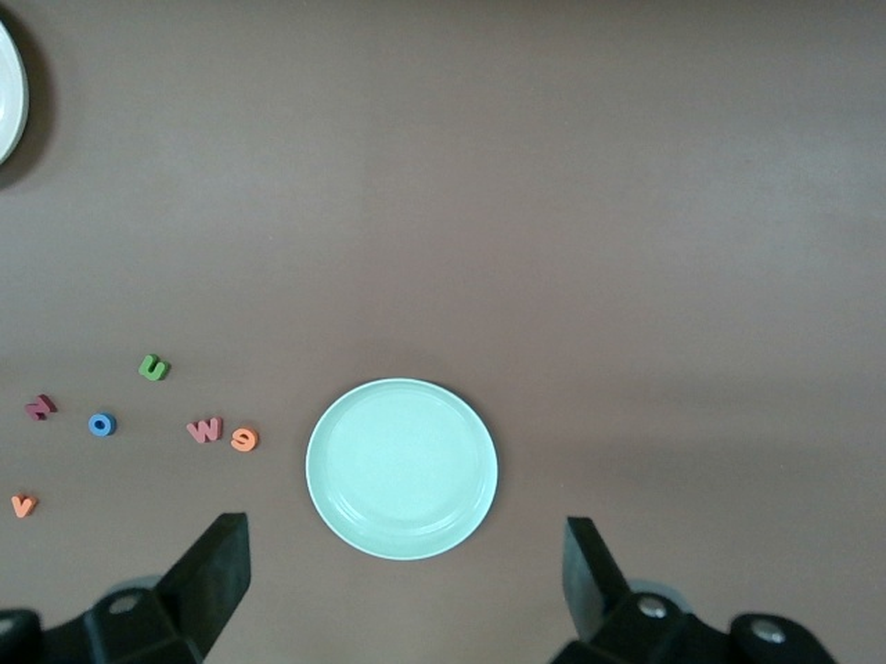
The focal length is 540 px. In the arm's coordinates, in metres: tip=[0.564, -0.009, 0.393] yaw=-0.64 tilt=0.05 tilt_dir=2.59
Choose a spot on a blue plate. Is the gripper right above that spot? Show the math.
Blue plate: pixel (402, 464)
Spot straight below the gripper: (452, 345)
Offset right in the picture ≈ -0.055 m
Offset up in the picture ≈ -0.126 m
Picture right, in the arm's axes = (cos(yaw), sin(yaw)) = (cos(-0.64), sin(-0.64)) = (0.802, -0.597)
Picture up, in the arm's axes = (-sin(yaw), cos(yaw)) = (0.597, 0.802)
Move = offset right × picture right + offset up × picture up = -0.055 × (0.802, -0.597) + (-0.126) × (0.597, 0.802) = (-0.119, -0.068) m
New position = tip + move = (0.564, -0.009) + (-0.119, -0.068) = (0.445, -0.077) m
Distance to move = √((-0.119)² + (-0.068)²) = 0.137 m
Lined up (within 0.02 m)? 0.137 ≥ 0.02, so no
